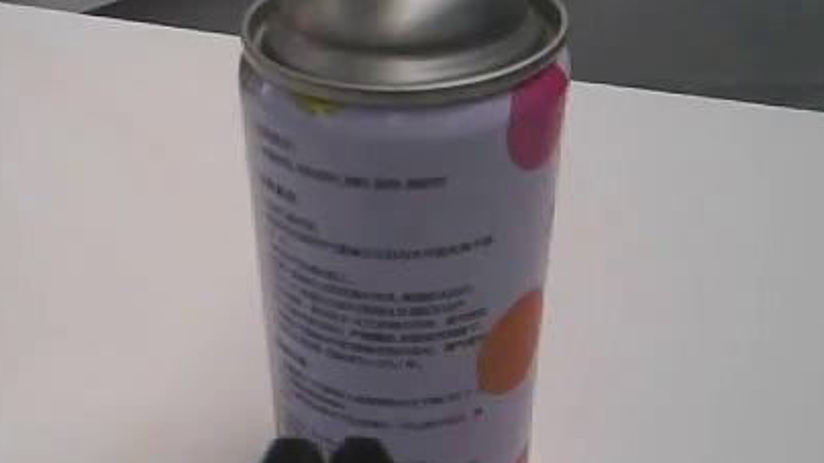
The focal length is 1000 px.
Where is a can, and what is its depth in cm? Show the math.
Position in the image: (406, 241)
Edge pixels: (252, 181), (552, 213)
Apparent span = √((552 − 252)² + (213 − 181)²) = 302 px
Real span ≈ 5.6 cm
Depth = focal length × real span / apparent span = 1000 × 5.6 / 302 = 18.5 cm
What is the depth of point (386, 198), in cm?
16.9
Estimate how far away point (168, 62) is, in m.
0.491
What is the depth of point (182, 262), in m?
0.354
